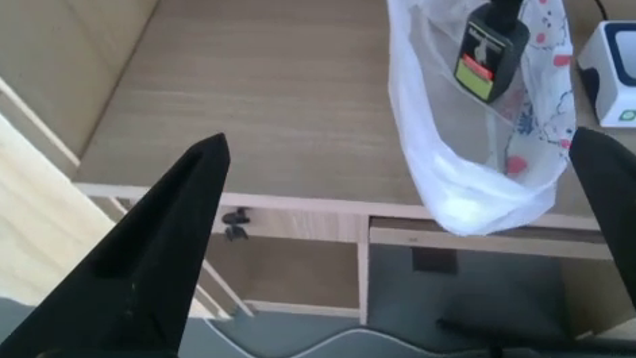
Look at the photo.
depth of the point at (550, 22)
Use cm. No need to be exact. 45 cm
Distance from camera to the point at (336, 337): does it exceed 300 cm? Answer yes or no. no
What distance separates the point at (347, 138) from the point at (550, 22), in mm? 249 mm
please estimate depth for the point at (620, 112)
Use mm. 442 mm
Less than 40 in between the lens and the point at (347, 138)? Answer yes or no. yes
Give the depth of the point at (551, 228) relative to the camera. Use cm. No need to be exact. 51 cm
